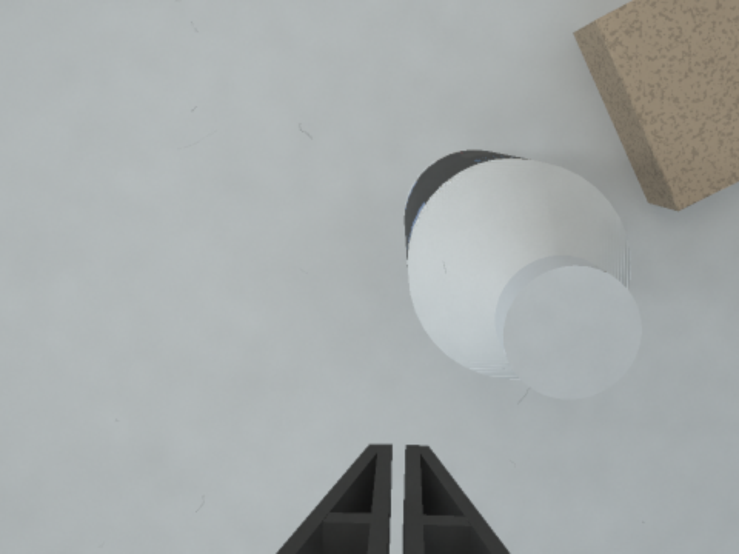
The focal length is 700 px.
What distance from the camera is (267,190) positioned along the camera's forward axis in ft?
1.19

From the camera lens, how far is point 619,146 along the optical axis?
35.0 cm

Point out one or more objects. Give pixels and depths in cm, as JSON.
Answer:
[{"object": "bottle", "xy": [547, 300], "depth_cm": 14.6}, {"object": "box", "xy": [721, 86], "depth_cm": 30.2}]

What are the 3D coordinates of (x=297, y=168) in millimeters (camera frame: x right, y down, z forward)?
(-37, -56, 359)

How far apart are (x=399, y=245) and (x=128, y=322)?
0.15m

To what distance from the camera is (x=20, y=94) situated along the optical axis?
357 millimetres

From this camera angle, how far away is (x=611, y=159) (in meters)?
0.35

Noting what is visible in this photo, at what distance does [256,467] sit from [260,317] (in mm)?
87

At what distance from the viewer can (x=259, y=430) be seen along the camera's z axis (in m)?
0.39

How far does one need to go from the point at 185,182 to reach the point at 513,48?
0.589 ft

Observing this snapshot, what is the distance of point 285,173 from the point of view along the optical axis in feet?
1.18

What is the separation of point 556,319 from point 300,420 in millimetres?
262

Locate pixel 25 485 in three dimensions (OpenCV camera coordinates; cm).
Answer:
(-19.3, 11.7, 40.1)

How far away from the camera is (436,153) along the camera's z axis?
1.163 feet

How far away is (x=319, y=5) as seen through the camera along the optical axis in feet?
1.12
